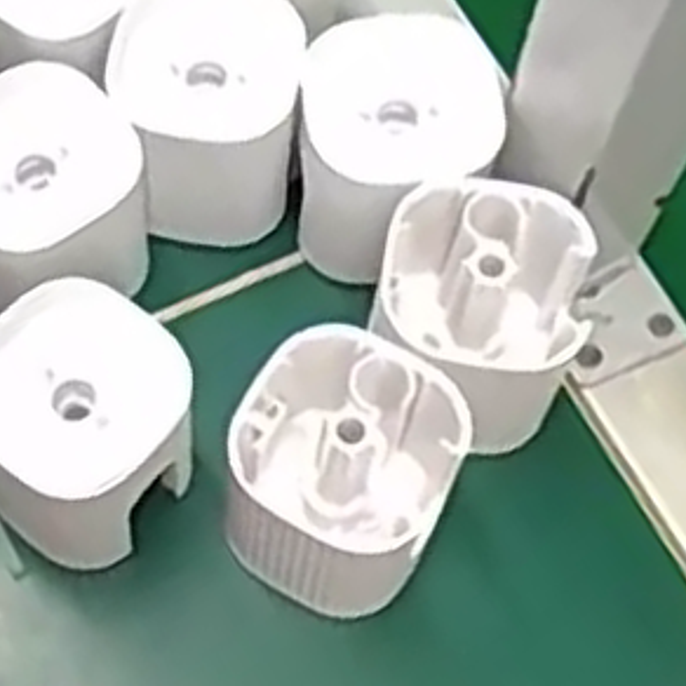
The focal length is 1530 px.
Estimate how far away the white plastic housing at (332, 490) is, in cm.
40.4
